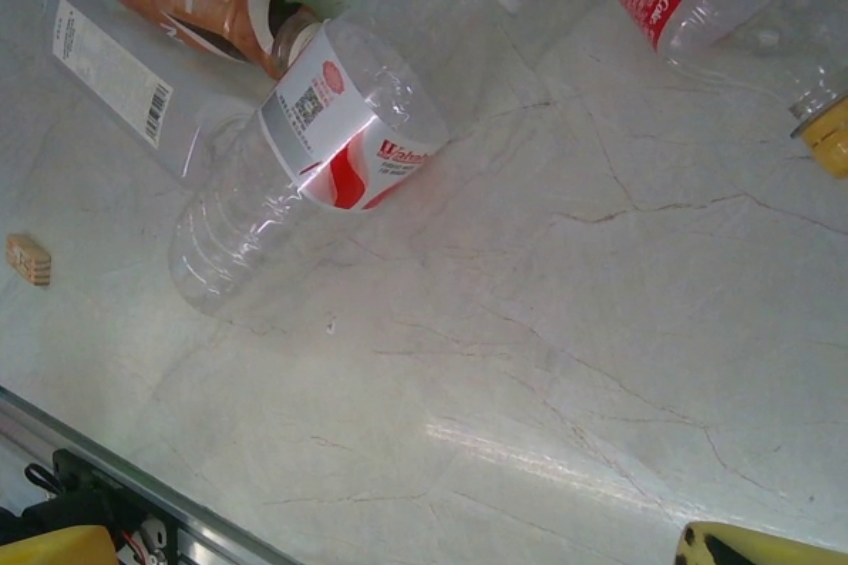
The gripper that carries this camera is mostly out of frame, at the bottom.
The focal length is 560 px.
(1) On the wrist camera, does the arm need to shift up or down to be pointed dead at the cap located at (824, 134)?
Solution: up
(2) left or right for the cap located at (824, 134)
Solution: right
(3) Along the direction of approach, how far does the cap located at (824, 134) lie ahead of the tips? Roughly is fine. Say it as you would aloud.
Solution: four inches
